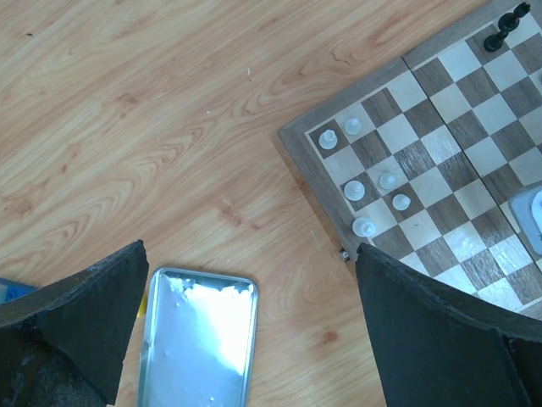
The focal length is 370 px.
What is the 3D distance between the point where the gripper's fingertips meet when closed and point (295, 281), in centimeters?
25.8

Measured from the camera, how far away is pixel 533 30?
36.1 centimetres

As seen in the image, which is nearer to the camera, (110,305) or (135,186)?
(110,305)

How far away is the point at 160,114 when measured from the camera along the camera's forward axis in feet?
1.37

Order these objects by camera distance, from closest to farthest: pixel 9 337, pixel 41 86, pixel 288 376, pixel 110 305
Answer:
pixel 9 337 < pixel 110 305 < pixel 288 376 < pixel 41 86

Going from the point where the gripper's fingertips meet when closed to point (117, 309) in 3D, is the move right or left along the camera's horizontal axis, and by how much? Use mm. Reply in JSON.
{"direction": "left", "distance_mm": 40}

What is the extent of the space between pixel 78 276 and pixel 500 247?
0.37 m

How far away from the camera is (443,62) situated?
367 mm

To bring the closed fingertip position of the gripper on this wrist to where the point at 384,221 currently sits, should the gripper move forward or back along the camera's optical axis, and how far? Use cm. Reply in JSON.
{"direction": "forward", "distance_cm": 21.7}

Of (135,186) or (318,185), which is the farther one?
(135,186)

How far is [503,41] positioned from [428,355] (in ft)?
1.25

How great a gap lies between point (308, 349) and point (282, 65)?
311 mm

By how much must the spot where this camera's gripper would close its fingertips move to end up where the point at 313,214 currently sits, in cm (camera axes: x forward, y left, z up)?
(24.9, -5.4, 0.7)

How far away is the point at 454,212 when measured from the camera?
360 mm

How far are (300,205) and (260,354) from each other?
16.7 centimetres

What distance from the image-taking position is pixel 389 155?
36.8 centimetres

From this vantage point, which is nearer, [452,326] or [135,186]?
[452,326]

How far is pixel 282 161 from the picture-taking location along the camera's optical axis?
0.40m

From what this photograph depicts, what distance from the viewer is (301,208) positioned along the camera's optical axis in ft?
1.31

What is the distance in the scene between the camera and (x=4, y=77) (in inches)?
17.26

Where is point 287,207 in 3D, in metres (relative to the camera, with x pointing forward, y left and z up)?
(0.401, -0.017, -0.004)

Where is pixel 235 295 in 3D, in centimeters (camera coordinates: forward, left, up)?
(39.7, 3.9, -10.0)

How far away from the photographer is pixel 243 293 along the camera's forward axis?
1.301 feet

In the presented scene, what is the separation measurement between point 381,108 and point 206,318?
0.942 feet

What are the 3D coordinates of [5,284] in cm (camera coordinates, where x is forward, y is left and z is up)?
(40.7, 30.9, -9.4)

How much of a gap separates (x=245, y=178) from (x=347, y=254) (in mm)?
137

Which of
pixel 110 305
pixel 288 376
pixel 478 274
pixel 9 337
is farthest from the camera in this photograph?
pixel 288 376
